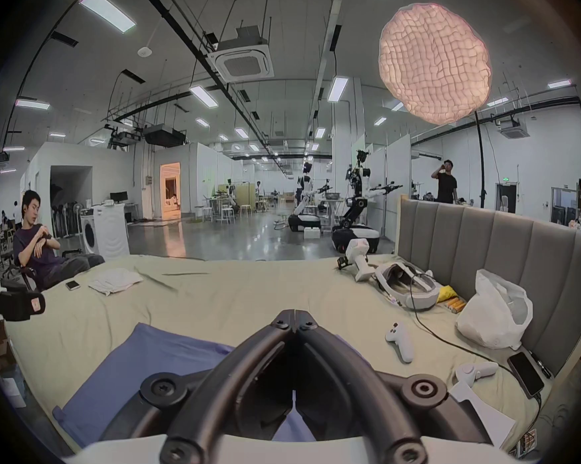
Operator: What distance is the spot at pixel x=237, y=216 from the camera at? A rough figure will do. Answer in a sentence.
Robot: The estimated depth of the spot at pixel x=237, y=216 from the camera is 6.3 m.
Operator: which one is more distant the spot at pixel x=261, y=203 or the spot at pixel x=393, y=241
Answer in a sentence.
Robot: Between the spot at pixel x=261, y=203 and the spot at pixel x=393, y=241, the one lying at greater depth is the spot at pixel x=261, y=203.
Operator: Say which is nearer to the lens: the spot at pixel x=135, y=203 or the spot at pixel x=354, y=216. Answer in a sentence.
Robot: In the depth comparison of the spot at pixel x=135, y=203 and the spot at pixel x=354, y=216, the closer one is the spot at pixel x=354, y=216.
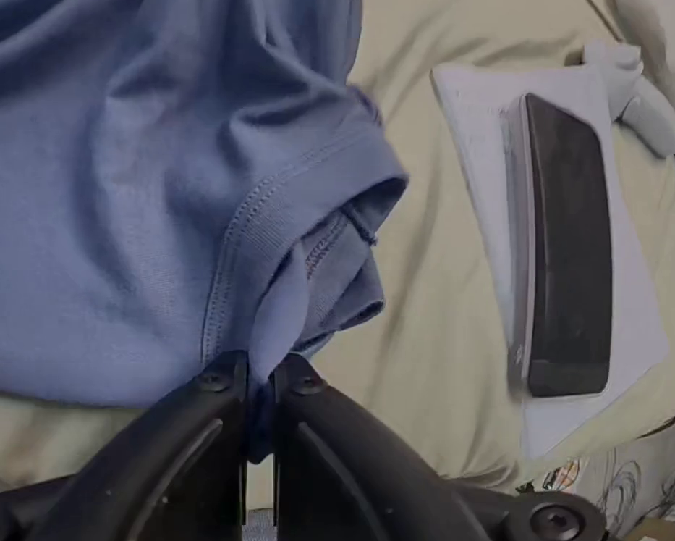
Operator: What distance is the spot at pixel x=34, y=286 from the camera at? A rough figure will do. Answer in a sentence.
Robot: The estimated depth of the spot at pixel x=34, y=286 from the camera is 0.1 m.
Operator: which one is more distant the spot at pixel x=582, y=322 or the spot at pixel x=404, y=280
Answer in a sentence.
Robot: Between the spot at pixel x=582, y=322 and the spot at pixel x=404, y=280, the one lying at greater depth is the spot at pixel x=582, y=322.
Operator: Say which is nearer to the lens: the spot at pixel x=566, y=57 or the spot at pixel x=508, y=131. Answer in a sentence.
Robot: In the depth comparison of the spot at pixel x=566, y=57 and the spot at pixel x=508, y=131, the closer one is the spot at pixel x=508, y=131.
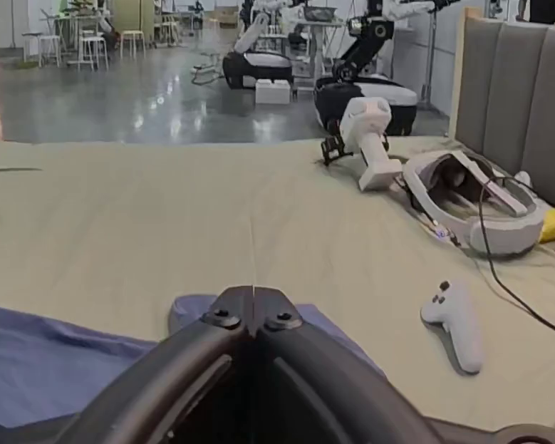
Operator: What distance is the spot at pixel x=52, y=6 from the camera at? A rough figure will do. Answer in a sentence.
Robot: The estimated depth of the spot at pixel x=52, y=6 from the camera is 5.5 m.
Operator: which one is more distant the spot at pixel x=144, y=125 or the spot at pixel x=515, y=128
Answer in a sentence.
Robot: Between the spot at pixel x=144, y=125 and the spot at pixel x=515, y=128, the one lying at greater depth is the spot at pixel x=144, y=125.
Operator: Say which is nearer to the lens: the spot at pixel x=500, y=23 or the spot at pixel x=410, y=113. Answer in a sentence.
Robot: In the depth comparison of the spot at pixel x=500, y=23 and the spot at pixel x=410, y=113, the closer one is the spot at pixel x=500, y=23.
